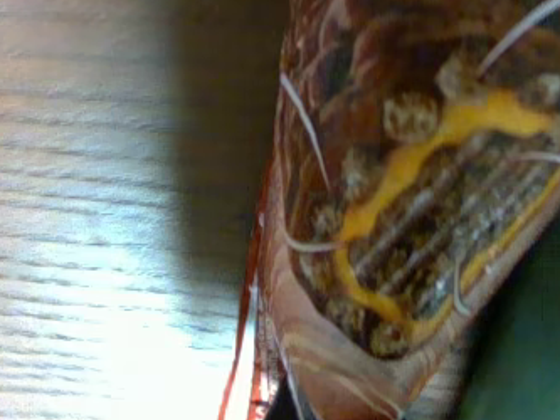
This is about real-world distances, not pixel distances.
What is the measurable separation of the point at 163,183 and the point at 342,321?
4.1cm

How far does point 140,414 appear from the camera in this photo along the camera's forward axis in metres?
0.111

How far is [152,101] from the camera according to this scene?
89mm

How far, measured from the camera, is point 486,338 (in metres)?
0.107

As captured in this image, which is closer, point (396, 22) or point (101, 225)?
point (396, 22)

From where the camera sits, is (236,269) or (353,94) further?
(236,269)

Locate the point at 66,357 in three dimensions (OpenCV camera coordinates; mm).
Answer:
(-40, 28, 107)

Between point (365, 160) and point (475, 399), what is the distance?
0.225ft

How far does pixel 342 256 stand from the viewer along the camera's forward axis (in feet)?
0.222

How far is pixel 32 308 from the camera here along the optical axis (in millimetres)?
103

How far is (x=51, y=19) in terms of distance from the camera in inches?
3.38

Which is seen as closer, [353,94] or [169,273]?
[353,94]

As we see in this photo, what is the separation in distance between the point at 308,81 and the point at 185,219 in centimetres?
3.7

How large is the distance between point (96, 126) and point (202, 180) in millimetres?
19

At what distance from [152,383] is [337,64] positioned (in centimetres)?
7.3

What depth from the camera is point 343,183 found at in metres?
0.067

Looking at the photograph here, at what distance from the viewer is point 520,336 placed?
0.102 m

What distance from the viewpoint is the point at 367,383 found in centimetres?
6.9

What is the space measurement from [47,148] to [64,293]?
27mm

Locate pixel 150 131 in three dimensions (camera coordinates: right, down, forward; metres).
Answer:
(-0.021, -0.013, 0.091)

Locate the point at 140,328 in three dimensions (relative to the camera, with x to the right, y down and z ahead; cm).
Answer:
(-2.6, 2.2, 10.4)
